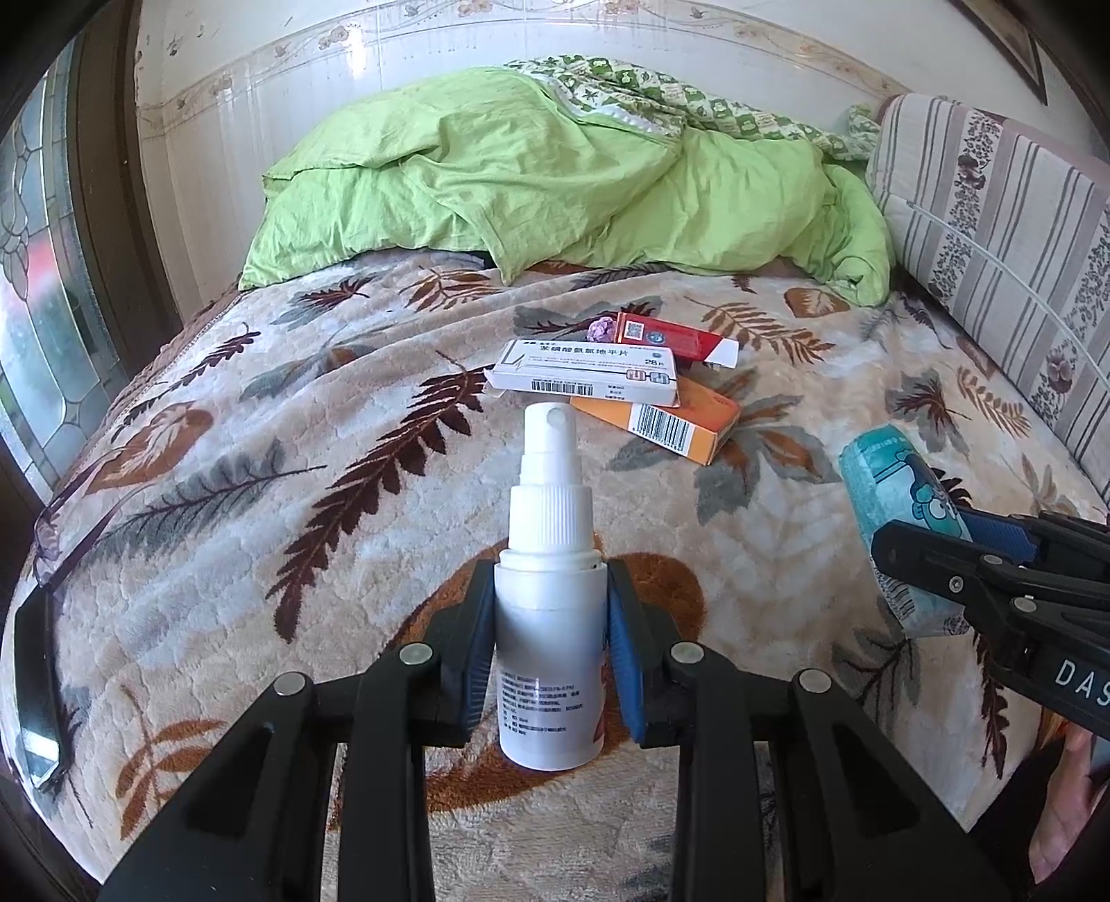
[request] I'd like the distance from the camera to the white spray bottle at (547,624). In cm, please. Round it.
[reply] About 9cm from the camera.
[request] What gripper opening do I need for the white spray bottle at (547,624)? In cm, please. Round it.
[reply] About 3cm across.
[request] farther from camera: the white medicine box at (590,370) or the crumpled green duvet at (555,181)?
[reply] The crumpled green duvet, by depth.
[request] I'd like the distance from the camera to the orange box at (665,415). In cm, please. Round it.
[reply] It's about 24cm away.
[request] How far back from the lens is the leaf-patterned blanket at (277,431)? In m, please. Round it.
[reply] The camera is 0.25m from the leaf-patterned blanket at (277,431).
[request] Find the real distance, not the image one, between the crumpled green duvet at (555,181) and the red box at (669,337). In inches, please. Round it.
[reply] approx 13in
